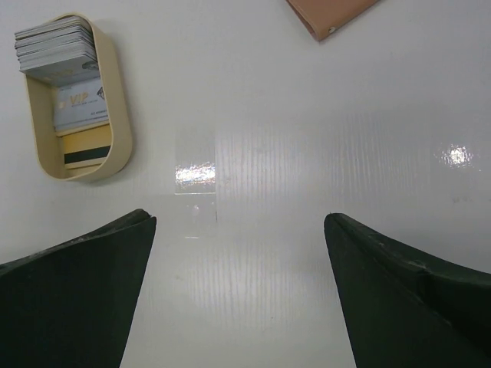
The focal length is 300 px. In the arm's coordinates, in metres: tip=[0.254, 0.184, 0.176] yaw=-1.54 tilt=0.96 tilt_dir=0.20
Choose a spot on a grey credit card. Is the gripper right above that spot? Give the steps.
Grey credit card: pixel (80, 106)
Going straight down, the gripper lands at: (279, 211)
Gap right in the image ≈ -0.237 m
Gap up in the image ≈ 0.124 m
Image right, in the arm's axes = (cos(yaw), sin(yaw)) = (cos(-1.54), sin(-1.54)) = (0.031, -1.000)
Image up, in the arm's axes = (-sin(yaw), cos(yaw)) = (1.000, 0.031)
Move = gap right × image right + gap up × image up = -0.237 × (0.031, -1.000) + 0.124 × (1.000, 0.031) = (0.117, 0.241) m
Target = tip + move = (0.254, 0.184) + (0.117, 0.241) = (0.371, 0.425) m
Distance to move = √(0.117² + 0.241²) = 0.268 m
Lined up (within 0.02 m)? 0.268 ≥ 0.02, so no
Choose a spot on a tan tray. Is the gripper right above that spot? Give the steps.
Tan tray: pixel (50, 156)
Going straight down, the gripper lands at: (279, 211)
Gap right in the image ≈ -0.265 m
Gap up in the image ≈ 0.062 m
Image right, in the arm's axes = (cos(yaw), sin(yaw)) = (cos(-1.54), sin(-1.54)) = (0.031, -1.000)
Image up, in the arm's axes = (-sin(yaw), cos(yaw)) = (1.000, 0.031)
Move = gap right × image right + gap up × image up = -0.265 × (0.031, -1.000) + 0.062 × (1.000, 0.031) = (0.054, 0.267) m
Target = tip + move = (0.254, 0.184) + (0.054, 0.267) = (0.308, 0.451) m
Distance to move = √(0.054² + 0.267²) = 0.272 m
Lined up (within 0.02 m)? 0.272 ≥ 0.02, so no
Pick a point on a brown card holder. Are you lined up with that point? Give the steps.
Brown card holder: pixel (323, 15)
Going straight down, the gripper lands at: (279, 211)
Gap right in the image ≈ 0.048 m
Gap up in the image ≈ 0.201 m
Image right, in the arm's axes = (cos(yaw), sin(yaw)) = (cos(-1.54), sin(-1.54)) = (0.031, -1.000)
Image up, in the arm's axes = (-sin(yaw), cos(yaw)) = (1.000, 0.031)
Move = gap right × image right + gap up × image up = 0.048 × (0.031, -1.000) + 0.201 × (1.000, 0.031) = (0.202, -0.042) m
Target = tip + move = (0.254, 0.184) + (0.202, -0.042) = (0.456, 0.142) m
Distance to move = √(0.202² + (-0.042)²) = 0.206 m
Lined up (within 0.02 m)? 0.206 ≥ 0.02, so no
